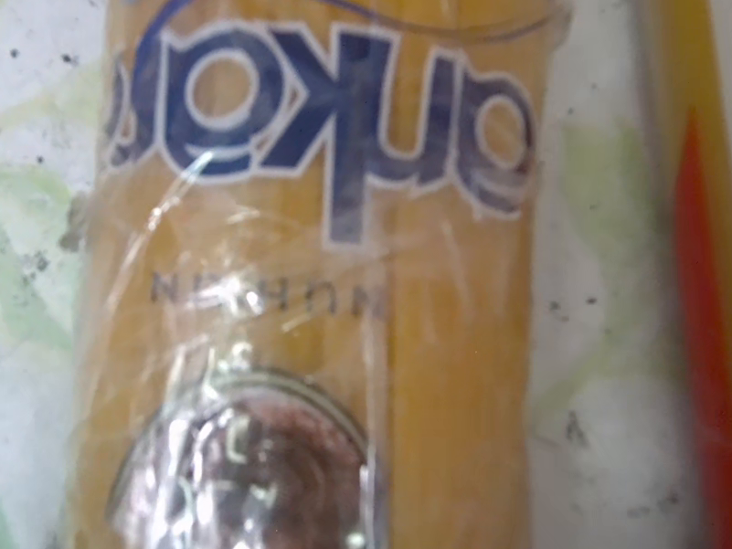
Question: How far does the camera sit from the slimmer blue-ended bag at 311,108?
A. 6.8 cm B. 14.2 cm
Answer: A

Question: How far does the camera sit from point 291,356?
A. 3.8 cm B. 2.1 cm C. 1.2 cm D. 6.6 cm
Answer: D

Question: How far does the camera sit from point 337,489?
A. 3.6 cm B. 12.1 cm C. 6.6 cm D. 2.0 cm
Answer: C

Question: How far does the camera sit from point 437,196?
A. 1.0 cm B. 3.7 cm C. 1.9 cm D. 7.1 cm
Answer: D

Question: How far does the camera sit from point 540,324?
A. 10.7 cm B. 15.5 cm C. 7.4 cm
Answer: A

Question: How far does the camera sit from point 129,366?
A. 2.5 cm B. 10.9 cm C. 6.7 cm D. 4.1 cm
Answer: C

